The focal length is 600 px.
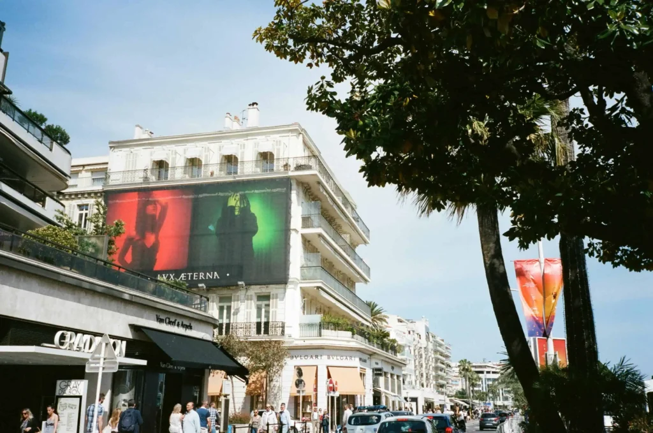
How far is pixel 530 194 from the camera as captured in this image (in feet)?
19.9

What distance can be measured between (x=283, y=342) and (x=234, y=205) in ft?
31.9

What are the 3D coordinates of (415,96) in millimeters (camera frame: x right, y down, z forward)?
(1011, -1362, 6855)

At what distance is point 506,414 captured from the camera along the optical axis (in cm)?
6962

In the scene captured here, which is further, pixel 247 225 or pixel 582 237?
pixel 247 225

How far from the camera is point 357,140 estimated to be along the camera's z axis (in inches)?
258

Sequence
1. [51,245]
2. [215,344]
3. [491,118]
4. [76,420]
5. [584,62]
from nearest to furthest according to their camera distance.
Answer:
[584,62] → [491,118] → [76,420] → [51,245] → [215,344]

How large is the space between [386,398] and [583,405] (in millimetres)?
46110

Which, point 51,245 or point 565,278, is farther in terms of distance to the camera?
point 51,245

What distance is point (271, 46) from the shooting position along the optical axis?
28.4 feet

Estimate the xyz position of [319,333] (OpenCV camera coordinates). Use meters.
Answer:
(-0.44, 7.63, 39.25)

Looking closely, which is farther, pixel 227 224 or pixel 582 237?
pixel 227 224

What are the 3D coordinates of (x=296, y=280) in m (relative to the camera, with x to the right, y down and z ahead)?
(-1.99, 4.23, 39.62)

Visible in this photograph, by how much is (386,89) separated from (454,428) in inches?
738

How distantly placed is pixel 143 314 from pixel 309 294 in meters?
22.3

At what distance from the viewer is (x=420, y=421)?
14.3 m

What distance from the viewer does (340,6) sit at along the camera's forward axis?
826cm

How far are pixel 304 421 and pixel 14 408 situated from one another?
17.3 metres

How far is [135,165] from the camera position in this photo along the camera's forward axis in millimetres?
44500

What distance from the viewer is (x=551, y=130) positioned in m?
10.1

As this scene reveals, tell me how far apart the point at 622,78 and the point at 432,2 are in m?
2.08

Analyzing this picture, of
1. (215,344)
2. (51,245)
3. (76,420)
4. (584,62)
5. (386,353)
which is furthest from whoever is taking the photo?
(386,353)

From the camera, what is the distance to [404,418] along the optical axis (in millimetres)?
14258
